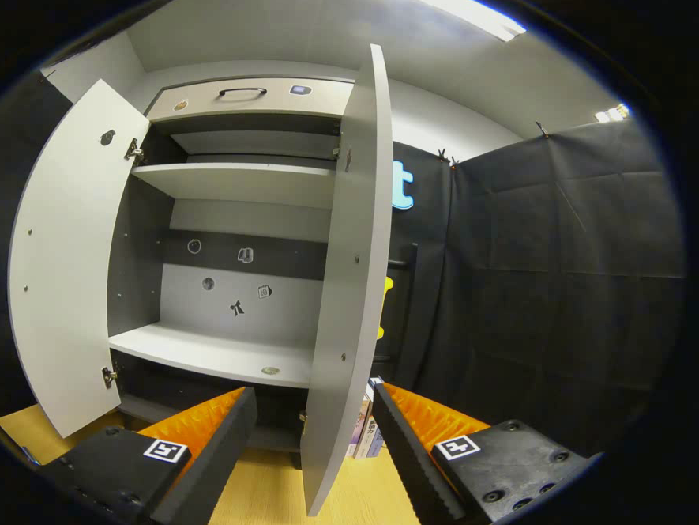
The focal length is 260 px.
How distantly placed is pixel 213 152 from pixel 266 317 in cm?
62.0

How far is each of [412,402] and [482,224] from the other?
1106mm

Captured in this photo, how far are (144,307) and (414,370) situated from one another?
47.09 inches

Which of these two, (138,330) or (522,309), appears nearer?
(138,330)

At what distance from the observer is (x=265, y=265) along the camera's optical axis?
0.71 meters

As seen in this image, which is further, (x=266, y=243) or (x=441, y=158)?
(x=441, y=158)

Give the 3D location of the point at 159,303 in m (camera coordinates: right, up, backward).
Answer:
(-0.593, -0.140, -0.622)

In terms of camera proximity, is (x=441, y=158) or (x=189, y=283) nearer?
(x=189, y=283)

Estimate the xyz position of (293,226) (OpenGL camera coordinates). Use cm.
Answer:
(-16.4, 12.3, -73.4)

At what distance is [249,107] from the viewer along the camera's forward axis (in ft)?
1.42

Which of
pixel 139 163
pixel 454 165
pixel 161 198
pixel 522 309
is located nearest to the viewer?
pixel 139 163

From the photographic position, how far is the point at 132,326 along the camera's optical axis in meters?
0.47

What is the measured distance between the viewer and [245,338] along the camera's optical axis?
0.68 meters

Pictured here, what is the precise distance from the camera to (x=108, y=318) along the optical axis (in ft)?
1.20

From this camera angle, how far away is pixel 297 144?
0.62 m

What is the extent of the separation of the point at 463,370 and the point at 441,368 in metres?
0.13

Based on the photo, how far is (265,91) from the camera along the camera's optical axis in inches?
17.15

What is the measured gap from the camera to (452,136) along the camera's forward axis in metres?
1.52

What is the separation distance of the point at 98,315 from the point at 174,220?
43.9cm

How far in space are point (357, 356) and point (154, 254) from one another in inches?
27.58

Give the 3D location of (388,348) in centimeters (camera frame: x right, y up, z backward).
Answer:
(19.1, -44.5, -110.7)

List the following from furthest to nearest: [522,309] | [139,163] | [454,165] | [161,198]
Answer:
[454,165] > [522,309] > [161,198] > [139,163]

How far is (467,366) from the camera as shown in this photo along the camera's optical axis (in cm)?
90.9
